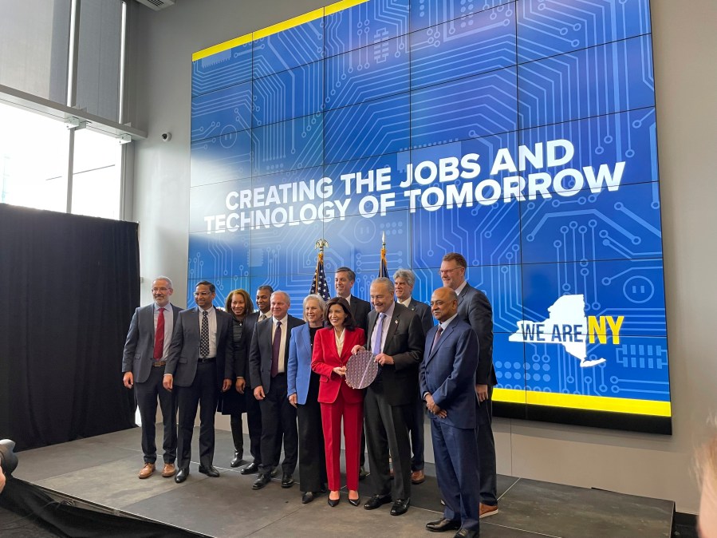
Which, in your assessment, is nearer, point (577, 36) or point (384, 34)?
point (577, 36)

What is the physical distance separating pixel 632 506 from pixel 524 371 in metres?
1.25

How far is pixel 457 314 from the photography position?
328cm

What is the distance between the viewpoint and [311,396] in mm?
3883

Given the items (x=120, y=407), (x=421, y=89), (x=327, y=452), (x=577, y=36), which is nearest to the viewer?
(x=327, y=452)

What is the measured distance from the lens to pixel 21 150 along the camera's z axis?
21.1 ft

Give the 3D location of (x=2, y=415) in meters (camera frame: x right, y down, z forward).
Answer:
(-3.79, 1.56, 5.52)

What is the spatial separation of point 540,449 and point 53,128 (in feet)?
22.8

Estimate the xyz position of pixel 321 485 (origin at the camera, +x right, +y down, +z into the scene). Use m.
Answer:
(-0.28, 1.64, 3.91)

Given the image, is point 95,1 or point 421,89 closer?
point 421,89

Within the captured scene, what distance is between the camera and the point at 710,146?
3.93 meters

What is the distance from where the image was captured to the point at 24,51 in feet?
20.9

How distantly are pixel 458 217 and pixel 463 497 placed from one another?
2.66 m

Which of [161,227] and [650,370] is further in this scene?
[161,227]

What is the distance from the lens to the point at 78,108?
695 cm

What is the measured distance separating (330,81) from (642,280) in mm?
3925

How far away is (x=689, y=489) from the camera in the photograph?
3.83m

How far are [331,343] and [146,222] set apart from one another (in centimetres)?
488

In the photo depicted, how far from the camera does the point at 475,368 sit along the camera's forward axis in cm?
314

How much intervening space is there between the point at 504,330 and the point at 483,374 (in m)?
1.31

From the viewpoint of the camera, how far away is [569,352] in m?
4.32

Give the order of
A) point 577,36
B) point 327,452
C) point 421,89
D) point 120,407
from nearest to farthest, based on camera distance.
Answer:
point 327,452, point 577,36, point 421,89, point 120,407

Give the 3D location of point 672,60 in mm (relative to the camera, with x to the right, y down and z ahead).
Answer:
(2499, -1658, 4117)
